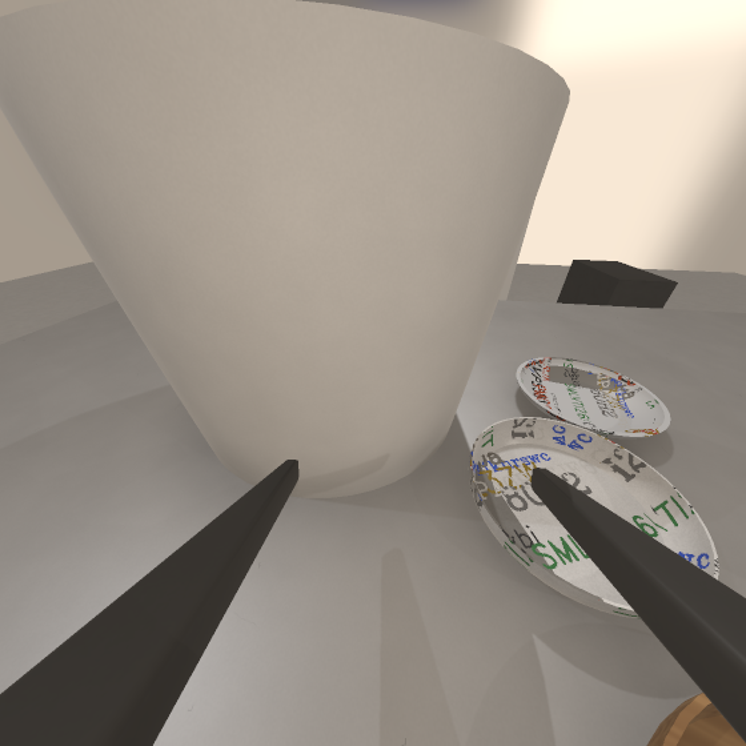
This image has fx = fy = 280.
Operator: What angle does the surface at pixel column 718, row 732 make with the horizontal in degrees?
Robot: 0
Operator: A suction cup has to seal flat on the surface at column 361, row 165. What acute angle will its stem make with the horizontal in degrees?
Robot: 4
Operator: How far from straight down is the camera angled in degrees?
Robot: 57
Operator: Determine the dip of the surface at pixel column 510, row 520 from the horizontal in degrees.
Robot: 0
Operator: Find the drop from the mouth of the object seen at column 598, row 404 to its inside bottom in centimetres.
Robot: 1.2
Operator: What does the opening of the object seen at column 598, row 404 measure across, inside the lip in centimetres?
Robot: 8.9
